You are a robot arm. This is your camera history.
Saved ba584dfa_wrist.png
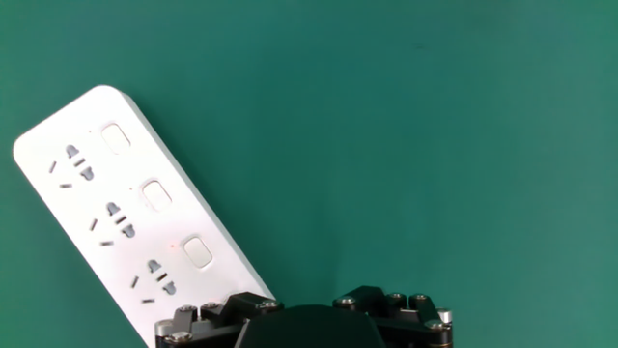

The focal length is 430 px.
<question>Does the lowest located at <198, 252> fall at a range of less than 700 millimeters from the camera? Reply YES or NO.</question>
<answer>YES</answer>
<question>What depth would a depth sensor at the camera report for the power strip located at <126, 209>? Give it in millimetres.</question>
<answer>265 millimeters</answer>
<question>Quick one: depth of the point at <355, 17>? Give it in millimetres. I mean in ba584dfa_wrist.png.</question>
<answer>303 millimeters</answer>
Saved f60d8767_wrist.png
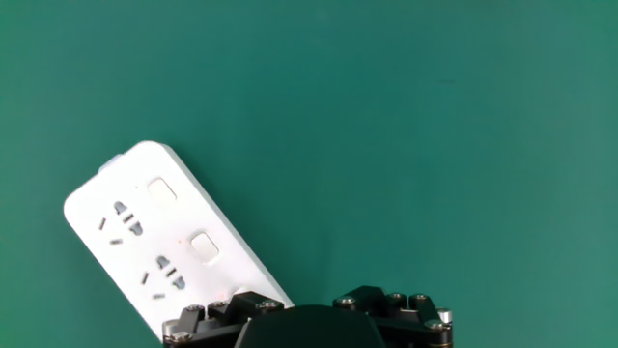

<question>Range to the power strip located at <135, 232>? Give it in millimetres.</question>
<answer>272 millimeters</answer>
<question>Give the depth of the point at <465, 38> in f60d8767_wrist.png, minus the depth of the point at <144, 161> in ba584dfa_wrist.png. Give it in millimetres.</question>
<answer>42 millimeters</answer>
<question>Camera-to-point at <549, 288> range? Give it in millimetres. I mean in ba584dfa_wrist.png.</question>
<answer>308 millimeters</answer>
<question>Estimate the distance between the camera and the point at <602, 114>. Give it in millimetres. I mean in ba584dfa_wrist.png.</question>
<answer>314 millimeters</answer>
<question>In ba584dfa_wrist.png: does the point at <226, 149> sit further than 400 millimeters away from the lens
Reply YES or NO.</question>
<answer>NO</answer>
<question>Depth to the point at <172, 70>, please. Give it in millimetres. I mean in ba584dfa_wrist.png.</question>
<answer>293 millimeters</answer>
